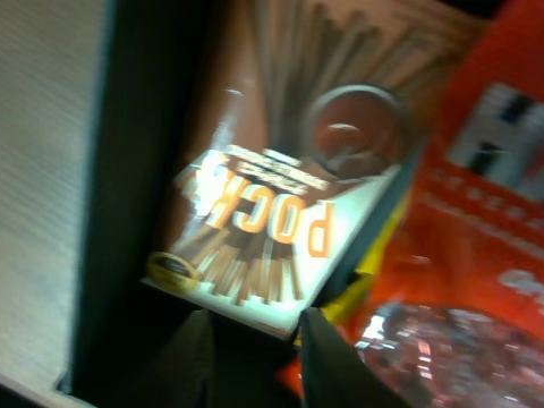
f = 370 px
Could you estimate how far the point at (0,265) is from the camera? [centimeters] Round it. 24
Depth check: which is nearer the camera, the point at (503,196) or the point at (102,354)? point at (503,196)
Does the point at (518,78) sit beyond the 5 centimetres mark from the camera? yes
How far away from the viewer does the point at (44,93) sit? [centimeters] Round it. 17
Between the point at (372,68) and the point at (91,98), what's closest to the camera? point at (372,68)
